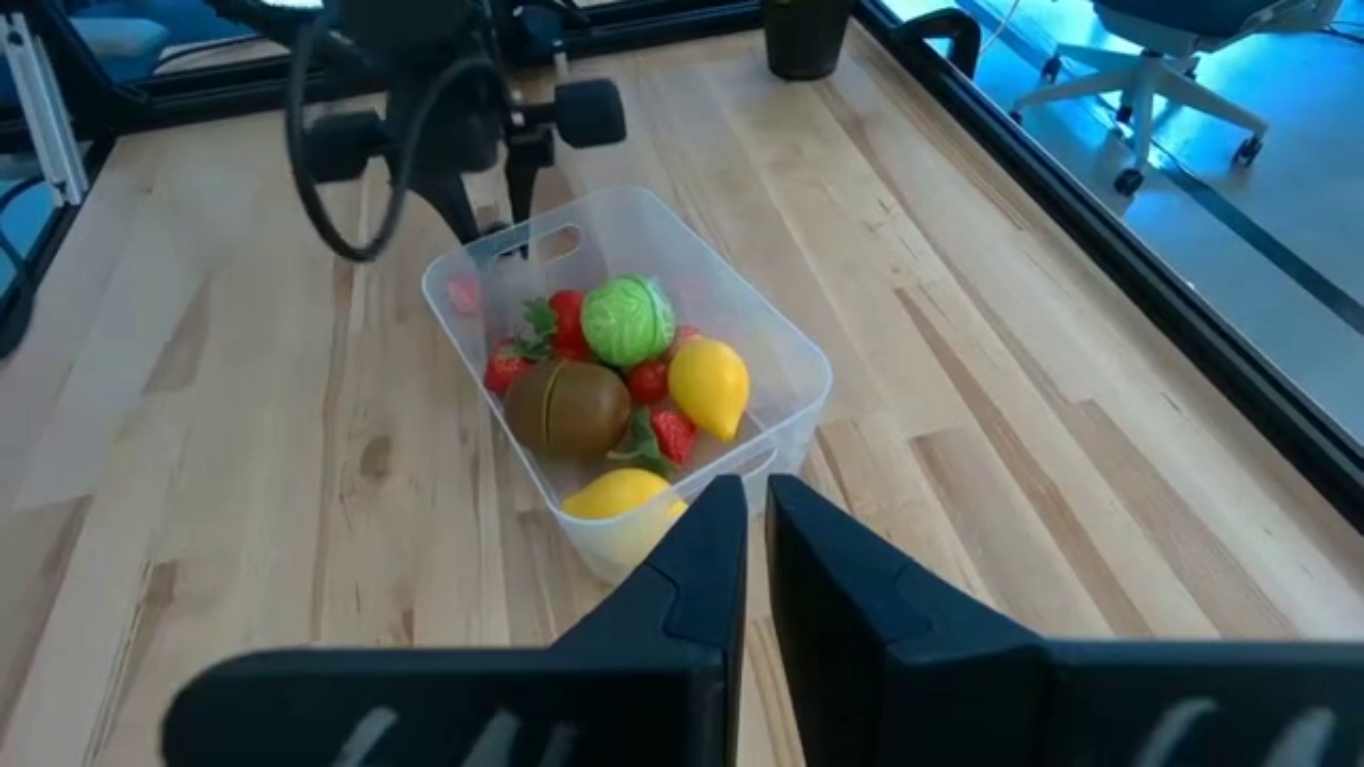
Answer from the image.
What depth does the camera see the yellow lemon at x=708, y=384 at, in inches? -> approximately 12.9 in
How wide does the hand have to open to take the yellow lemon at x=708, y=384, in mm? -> approximately 42 mm
